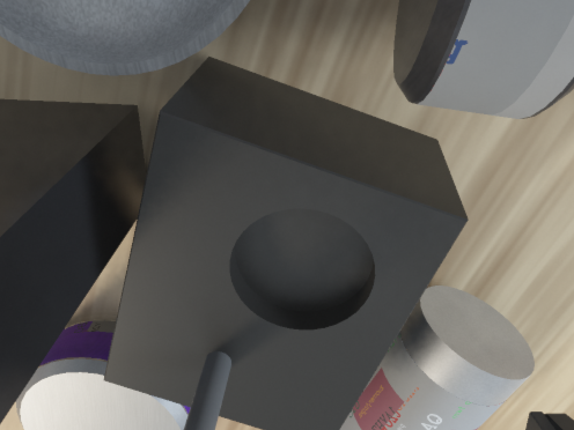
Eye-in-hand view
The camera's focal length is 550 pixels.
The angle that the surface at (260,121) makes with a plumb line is 0 degrees.
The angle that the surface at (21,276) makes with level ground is 90 degrees.
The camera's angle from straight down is 28 degrees.
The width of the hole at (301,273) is 4.3 centimeters.
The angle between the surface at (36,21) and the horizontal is 60 degrees.
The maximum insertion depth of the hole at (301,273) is 0.9 centimeters.
